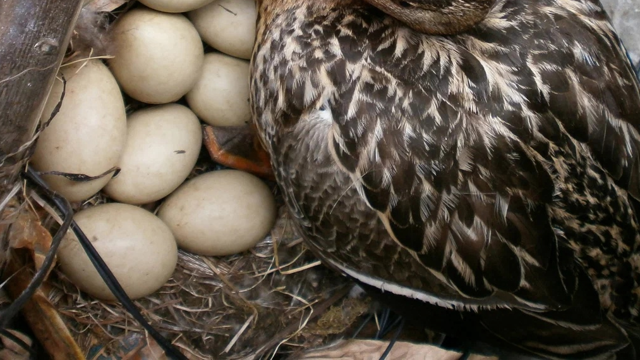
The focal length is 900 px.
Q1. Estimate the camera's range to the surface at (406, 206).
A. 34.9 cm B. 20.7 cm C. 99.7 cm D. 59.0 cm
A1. A.

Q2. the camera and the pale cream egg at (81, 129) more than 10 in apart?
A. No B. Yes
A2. B.

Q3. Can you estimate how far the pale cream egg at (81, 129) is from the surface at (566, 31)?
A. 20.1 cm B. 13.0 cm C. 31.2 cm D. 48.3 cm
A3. A.

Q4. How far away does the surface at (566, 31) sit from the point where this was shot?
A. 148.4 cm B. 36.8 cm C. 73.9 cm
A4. B.

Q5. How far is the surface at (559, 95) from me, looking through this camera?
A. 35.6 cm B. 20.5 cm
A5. A.

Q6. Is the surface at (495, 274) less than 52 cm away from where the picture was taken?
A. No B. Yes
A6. B.

